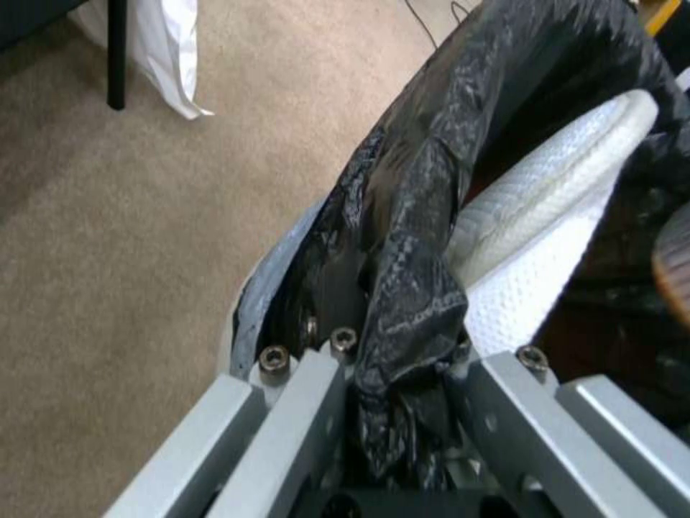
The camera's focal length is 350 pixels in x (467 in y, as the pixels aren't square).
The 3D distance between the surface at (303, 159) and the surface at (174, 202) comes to 28.8cm.
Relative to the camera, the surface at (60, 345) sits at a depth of 41.3cm.
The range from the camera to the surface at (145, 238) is 52.1cm.
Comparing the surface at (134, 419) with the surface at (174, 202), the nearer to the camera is the surface at (134, 419).
